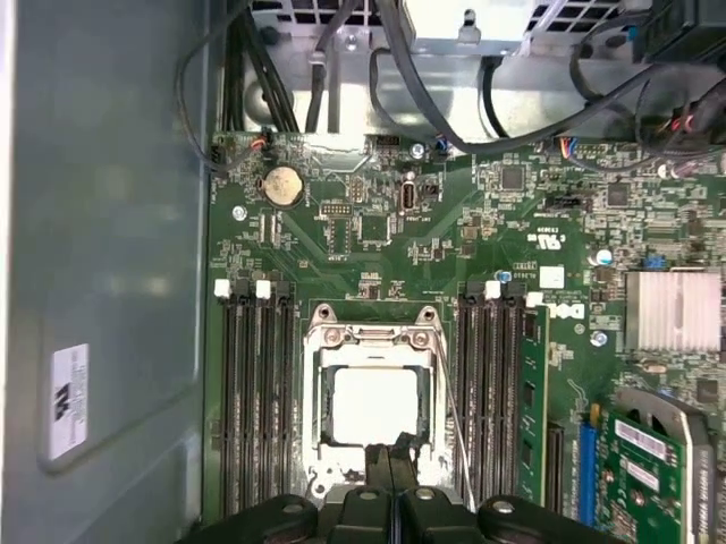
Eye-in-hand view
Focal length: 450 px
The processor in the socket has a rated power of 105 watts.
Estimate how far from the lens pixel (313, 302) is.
Around 24.2 centimetres.
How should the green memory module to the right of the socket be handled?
Hold it by its edges and avoid touching the contacts.
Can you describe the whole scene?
A green motherboard sits inside an open metal computer case, with a processor socket in the middle and dark memory slots on both sides of it. Black cables run across the top, and a pale finned heatsink and a card with a metal bracket are on the right. A black gripper points in from the bottom, near the socket.
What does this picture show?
It shows a top-down view of a green Dell computer motherboard inside a metal case, with a dark gripper reaching in from the bottom edge.
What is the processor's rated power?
105 watts
